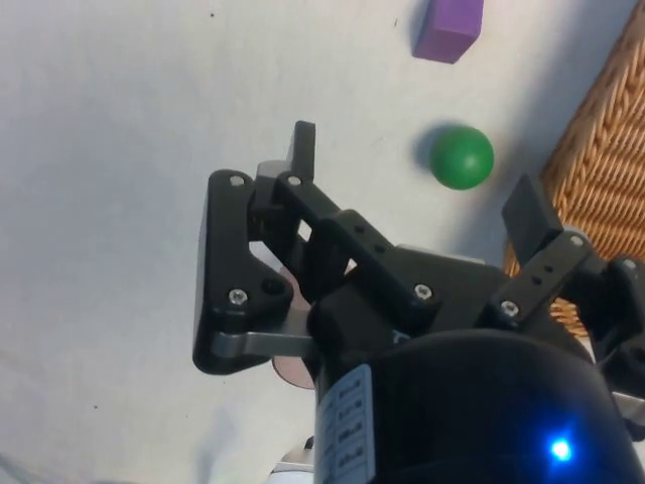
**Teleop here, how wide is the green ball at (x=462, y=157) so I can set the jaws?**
A gripper closing on the green ball at (x=462, y=157) needs an opening of about 4.2 cm.

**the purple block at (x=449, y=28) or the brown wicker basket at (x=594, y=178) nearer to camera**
Between the purple block at (x=449, y=28) and the brown wicker basket at (x=594, y=178), the one more in the foreground is the purple block.

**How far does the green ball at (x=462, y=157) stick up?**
In this pose, the height of the green ball at (x=462, y=157) is 4.0 cm.

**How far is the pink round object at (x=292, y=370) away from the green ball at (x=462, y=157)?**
The green ball at (x=462, y=157) lies at a distance from the pink round object at (x=292, y=370) of about 18.8 cm.

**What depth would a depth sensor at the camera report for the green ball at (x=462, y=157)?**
The green ball at (x=462, y=157) lies at roughly 40.9 cm from the camera.

